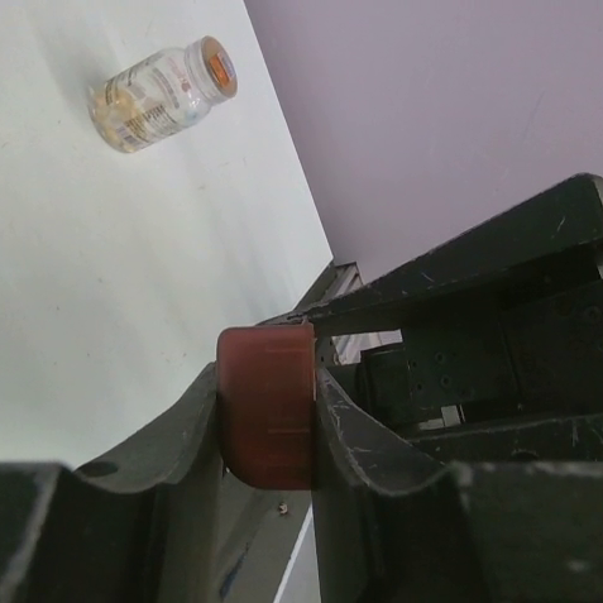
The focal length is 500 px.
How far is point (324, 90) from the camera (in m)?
0.685
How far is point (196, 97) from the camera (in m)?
0.319
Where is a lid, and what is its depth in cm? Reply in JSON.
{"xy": [215, 58], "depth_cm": 31.5}
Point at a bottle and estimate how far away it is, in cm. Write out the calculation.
Pixel: (171, 90)
Edge pixels: (97, 127), (231, 60)
Span in pixels = sqrt((231 - 97)**2 + (127 - 60)**2) = 150 px
Physical span ~ 10.2 cm
Depth = focal length * physical span / span in pixels = 500 * 10.2 / 150 = 34.0 cm
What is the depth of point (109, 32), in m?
0.377
